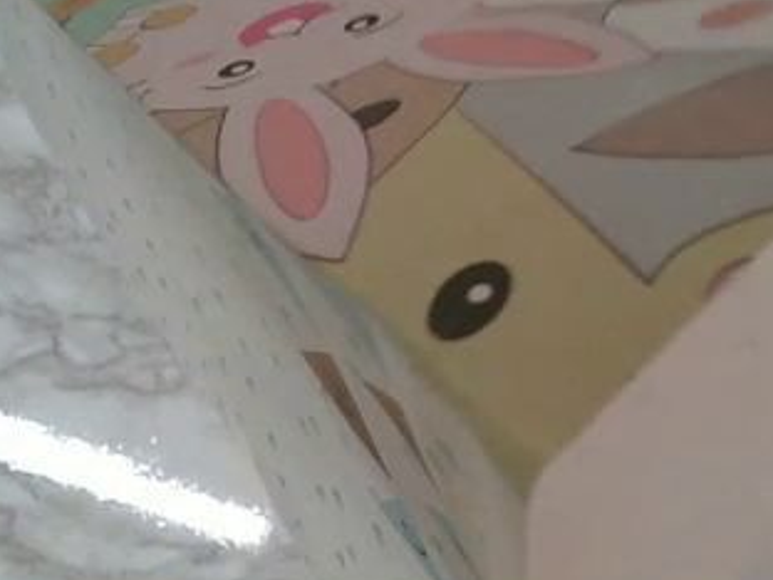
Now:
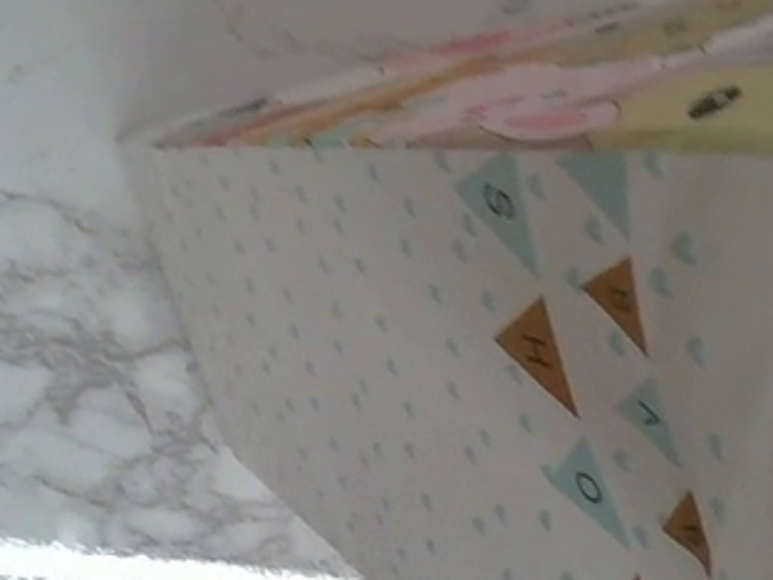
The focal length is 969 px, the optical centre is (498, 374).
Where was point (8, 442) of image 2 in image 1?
out of view
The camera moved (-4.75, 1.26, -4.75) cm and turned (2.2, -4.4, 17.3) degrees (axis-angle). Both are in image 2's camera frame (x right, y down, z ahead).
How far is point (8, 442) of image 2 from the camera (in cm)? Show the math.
In image 1: out of view, so can't triangulate
Depth by eye ≈ 30.2 cm
